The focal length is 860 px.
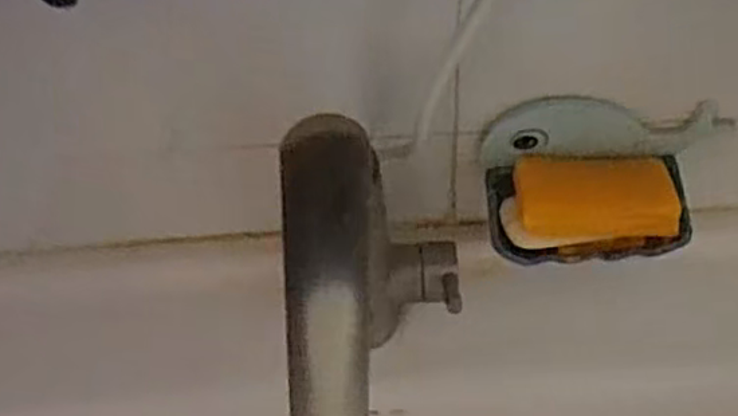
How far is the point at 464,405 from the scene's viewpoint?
70.1 cm

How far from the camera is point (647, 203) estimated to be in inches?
21.35

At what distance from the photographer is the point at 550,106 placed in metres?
0.548

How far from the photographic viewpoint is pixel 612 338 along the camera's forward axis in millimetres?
688

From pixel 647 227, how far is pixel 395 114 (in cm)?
17.6

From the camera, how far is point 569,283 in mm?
699

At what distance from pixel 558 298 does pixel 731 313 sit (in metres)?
0.134

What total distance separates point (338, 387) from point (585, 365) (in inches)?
13.81

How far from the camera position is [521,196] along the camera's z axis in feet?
1.790

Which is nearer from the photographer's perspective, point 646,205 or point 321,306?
point 321,306

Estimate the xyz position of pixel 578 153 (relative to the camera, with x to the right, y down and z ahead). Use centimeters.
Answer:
(13.6, -3.5, 55.7)

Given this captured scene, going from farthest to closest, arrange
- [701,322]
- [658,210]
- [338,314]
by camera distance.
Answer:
[701,322] → [658,210] → [338,314]

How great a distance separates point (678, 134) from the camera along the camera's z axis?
55.1 centimetres

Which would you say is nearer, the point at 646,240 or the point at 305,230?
the point at 305,230

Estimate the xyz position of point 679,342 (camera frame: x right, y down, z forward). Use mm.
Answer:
(244, 106, 666)

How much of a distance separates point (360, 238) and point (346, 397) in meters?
0.079

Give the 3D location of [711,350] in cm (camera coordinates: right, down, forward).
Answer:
(26.6, 11.1, 65.6)

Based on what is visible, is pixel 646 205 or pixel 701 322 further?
pixel 701 322

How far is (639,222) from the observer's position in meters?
0.542

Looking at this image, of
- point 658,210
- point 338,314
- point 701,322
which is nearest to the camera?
point 338,314

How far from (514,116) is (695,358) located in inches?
10.41

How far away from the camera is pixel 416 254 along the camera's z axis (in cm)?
55.9

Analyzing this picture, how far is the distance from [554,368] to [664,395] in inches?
3.47
